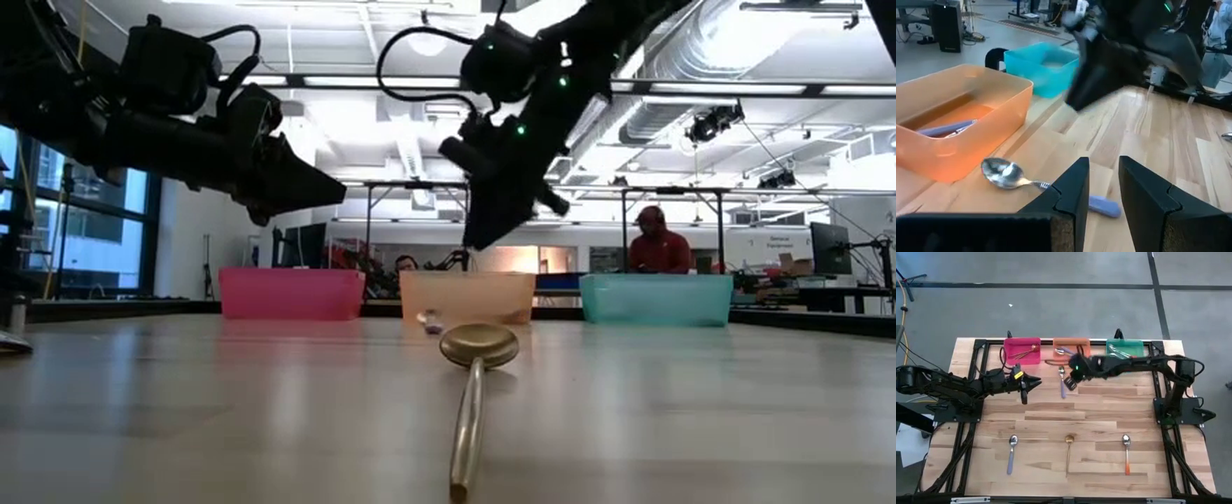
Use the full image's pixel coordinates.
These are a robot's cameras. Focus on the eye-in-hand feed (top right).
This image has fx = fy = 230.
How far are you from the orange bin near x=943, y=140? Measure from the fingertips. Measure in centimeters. 17.4
